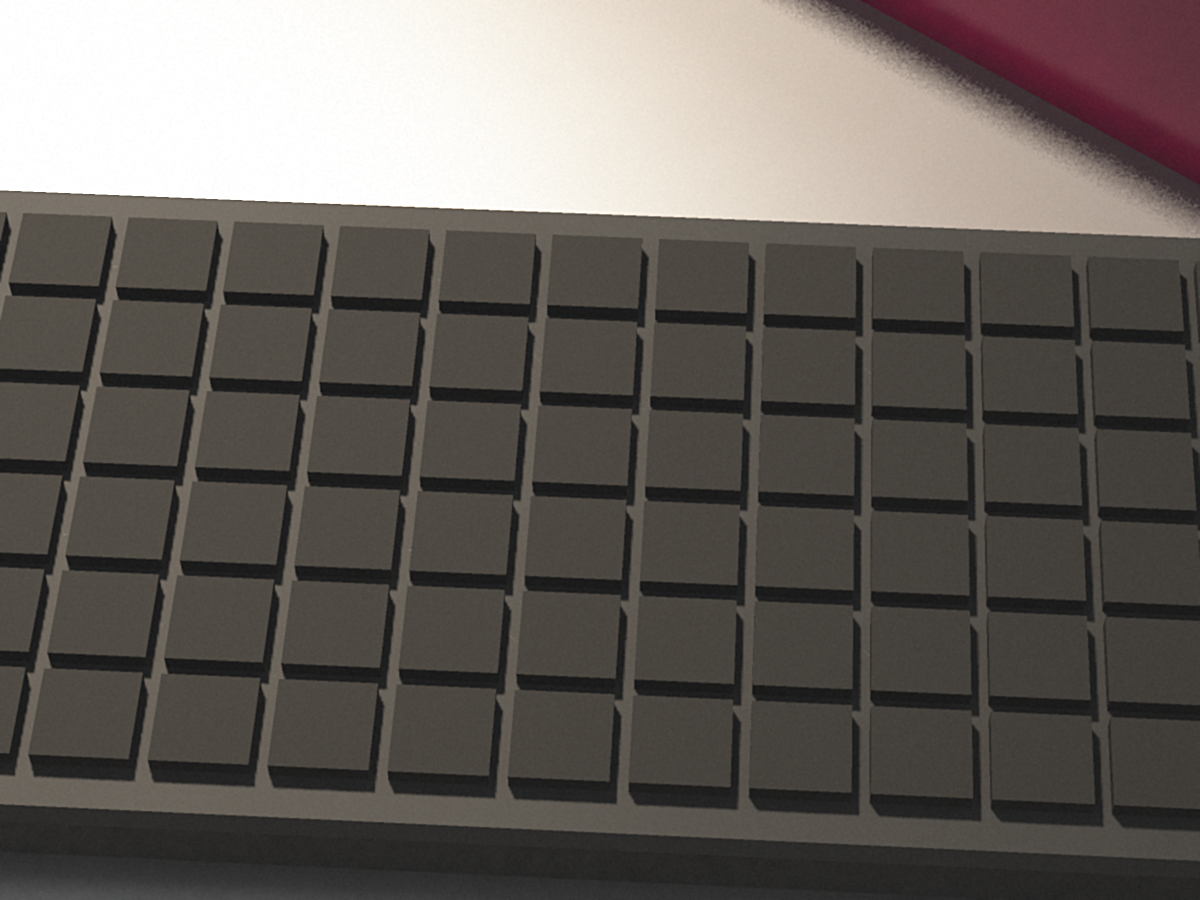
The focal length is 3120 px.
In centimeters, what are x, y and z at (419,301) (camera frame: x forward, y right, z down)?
(54.8, -3.2, -2.6)

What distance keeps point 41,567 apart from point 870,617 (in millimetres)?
137

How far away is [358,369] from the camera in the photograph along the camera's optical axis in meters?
0.538

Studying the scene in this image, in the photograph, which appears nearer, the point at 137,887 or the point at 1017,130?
the point at 137,887

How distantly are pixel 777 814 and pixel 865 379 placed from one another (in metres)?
0.088

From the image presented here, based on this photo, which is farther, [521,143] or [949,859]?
[521,143]

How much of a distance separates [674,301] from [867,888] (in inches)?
4.44

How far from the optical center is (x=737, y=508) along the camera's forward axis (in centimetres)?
52.1

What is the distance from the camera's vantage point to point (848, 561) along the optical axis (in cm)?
51.5

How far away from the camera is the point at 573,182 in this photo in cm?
58.6

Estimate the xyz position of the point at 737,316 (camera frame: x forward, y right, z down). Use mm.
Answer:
(546, 24, -23)

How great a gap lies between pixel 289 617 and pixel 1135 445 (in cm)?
14.5

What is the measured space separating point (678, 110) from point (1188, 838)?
0.183m

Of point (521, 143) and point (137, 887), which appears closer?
point (137, 887)

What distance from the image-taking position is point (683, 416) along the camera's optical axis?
53.2cm

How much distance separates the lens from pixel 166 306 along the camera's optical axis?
0.547 m

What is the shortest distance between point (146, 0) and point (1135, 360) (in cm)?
20.9

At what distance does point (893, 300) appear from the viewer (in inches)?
21.54

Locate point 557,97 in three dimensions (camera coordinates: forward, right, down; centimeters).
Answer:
(59.8, -0.8, -6.8)

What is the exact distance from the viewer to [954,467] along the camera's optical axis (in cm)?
52.6

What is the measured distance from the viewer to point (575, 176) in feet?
1.924
